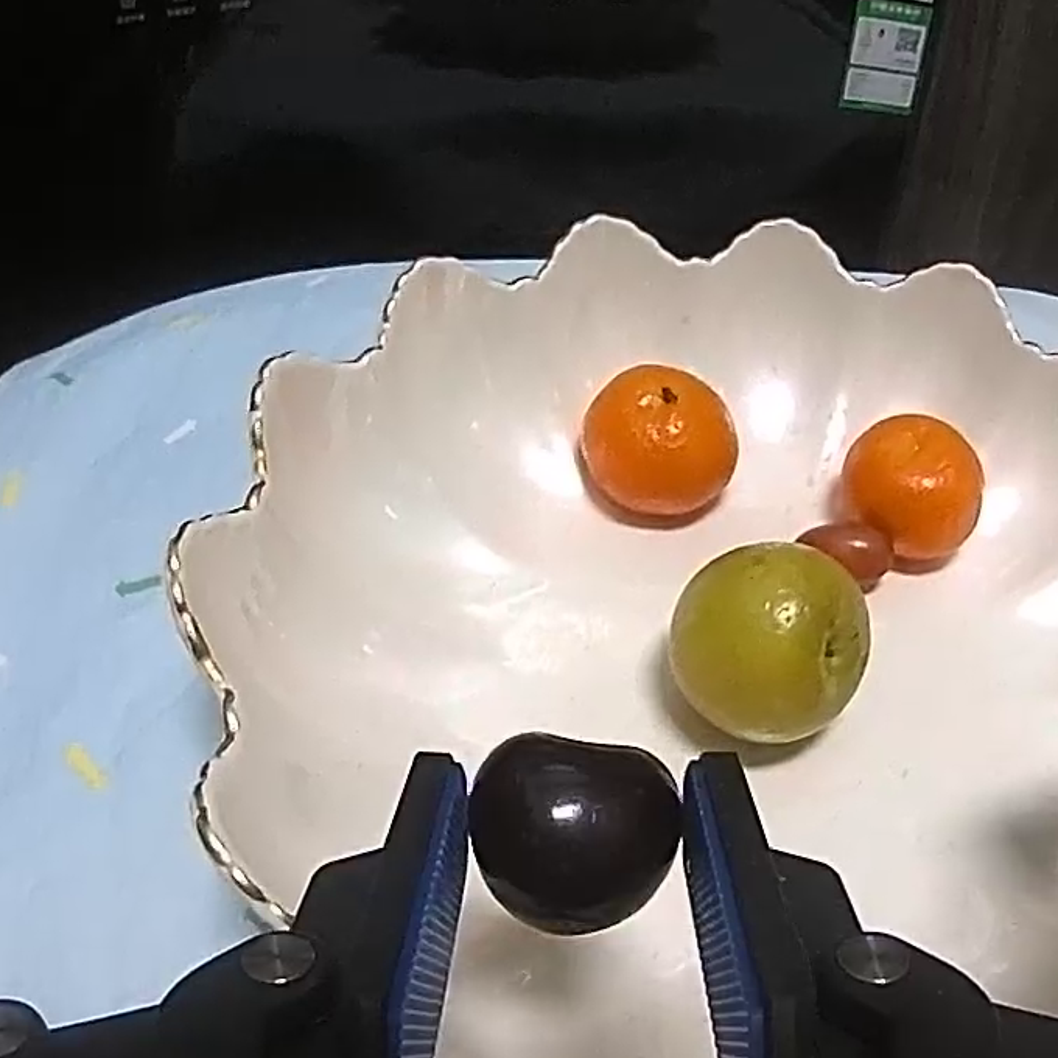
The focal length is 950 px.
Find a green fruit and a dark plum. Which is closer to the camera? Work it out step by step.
Green fruit: pixel (770, 627), depth ≈ 20.7 cm
Dark plum: pixel (571, 823), depth ≈ 11.5 cm
Compare the depths: 11.5 < 20.7
Answer: dark plum
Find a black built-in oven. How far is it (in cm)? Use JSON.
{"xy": [182, 36], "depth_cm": 39.8}
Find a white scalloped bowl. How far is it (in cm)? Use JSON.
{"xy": [1047, 795], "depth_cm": 22.1}
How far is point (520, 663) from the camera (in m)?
0.247
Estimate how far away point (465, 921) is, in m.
0.183
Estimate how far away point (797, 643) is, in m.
0.207
